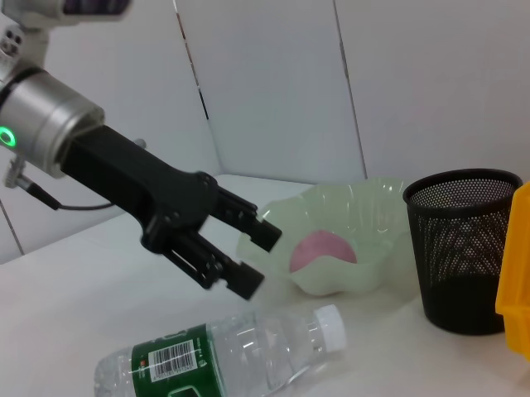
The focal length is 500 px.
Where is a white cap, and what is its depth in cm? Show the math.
Position in the image: (328, 316)
Opposite edges: (325, 307), (339, 349)
Size in the image = √((339 - 325)² + (349 - 307)²) = 44 px
Real size ≈ 3.1 cm
Distance from the camera = focal length · real size / size in the image = 500 · 3.1 / 44 = 35.2 cm
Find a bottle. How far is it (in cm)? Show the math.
Position in the image: (249, 355)
Opposite edges: (96, 369), (345, 346)
Size in the image = √((345 - 96)² + (369 - 346)²) = 250 px
Real size ≈ 17.8 cm
Distance from the camera = focal length · real size / size in the image = 500 · 17.8 / 250 = 35.6 cm
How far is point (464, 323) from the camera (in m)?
0.374
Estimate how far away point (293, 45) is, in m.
0.741
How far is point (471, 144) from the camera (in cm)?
57.1
